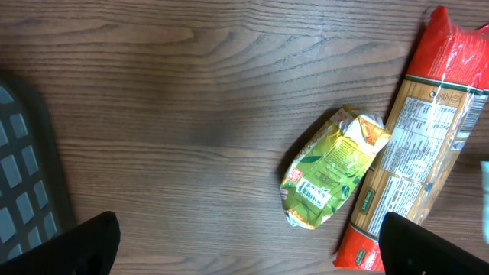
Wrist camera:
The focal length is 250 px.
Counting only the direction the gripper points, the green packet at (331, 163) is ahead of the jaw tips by 14 cm.
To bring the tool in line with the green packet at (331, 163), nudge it right.
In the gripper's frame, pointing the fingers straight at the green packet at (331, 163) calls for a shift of 9 cm right and 6 cm down.
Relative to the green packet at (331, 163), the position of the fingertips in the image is lower.
